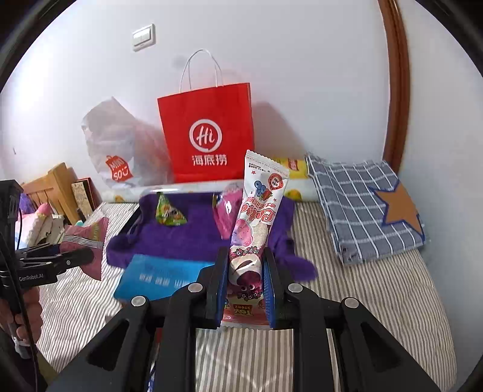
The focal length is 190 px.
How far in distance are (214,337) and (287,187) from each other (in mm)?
338

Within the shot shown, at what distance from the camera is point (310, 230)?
35.8 centimetres

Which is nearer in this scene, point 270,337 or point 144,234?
point 270,337

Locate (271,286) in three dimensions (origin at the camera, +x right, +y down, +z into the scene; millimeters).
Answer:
(12, 37, 79)

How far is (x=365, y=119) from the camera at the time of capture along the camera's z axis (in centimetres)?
44.9

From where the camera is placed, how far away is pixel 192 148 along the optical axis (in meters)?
0.441

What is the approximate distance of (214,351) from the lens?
7.15 inches

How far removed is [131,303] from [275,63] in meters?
0.566

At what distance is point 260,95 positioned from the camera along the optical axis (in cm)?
46.0

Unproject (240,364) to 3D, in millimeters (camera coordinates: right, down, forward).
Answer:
(-6, 196, 167)

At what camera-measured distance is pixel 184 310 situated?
2.38 inches

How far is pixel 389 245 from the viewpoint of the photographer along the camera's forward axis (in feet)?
0.868

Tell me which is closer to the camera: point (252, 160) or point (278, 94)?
point (252, 160)

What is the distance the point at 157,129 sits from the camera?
53.1cm

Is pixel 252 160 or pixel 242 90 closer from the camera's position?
pixel 252 160

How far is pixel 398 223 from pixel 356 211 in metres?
0.111

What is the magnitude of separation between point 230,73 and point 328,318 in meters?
0.560
